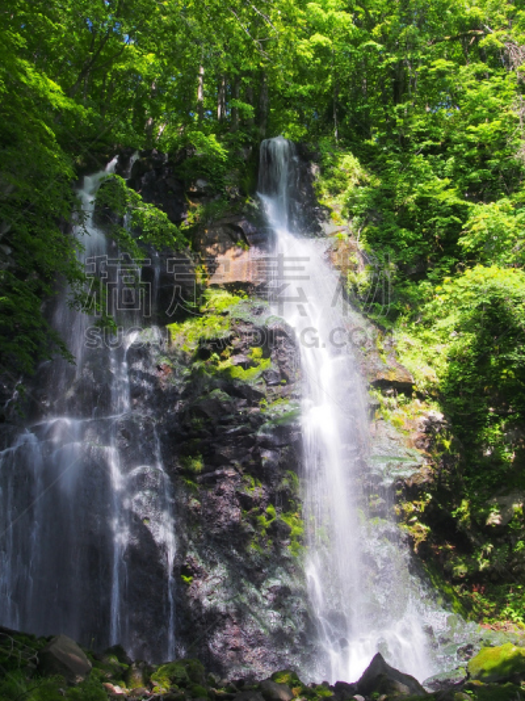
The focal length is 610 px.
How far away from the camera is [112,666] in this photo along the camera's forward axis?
6967 mm

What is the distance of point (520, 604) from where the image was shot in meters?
11.3

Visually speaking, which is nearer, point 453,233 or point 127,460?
point 127,460

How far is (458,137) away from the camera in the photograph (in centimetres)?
1583

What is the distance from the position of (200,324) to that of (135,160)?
17.0 feet

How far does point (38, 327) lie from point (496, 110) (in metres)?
12.9

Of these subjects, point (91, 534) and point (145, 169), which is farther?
point (145, 169)

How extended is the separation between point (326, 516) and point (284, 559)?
3.87 feet

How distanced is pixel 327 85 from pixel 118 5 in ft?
39.1

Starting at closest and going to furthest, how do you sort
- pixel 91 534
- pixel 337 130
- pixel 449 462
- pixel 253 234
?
pixel 91 534 < pixel 449 462 < pixel 253 234 < pixel 337 130

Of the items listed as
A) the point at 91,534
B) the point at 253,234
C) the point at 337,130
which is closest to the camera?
the point at 91,534

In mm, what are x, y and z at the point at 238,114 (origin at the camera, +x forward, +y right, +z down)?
(17688, -727, -7016)

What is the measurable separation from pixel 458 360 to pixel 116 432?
23.9ft

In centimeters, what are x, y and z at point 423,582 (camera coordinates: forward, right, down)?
(1123, 281, 405)

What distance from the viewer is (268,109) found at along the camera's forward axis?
18305mm

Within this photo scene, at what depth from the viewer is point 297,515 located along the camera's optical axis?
11.2 m

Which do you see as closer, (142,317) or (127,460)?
(127,460)

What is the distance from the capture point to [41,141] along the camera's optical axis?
26.0 ft

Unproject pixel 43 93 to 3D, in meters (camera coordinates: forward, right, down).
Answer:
(8.15, -3.04, -3.57)

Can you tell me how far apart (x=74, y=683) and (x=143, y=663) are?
128 centimetres

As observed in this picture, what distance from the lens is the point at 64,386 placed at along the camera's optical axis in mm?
12022

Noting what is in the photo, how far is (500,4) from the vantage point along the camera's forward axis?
53.4ft

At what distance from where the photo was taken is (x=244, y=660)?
9599mm
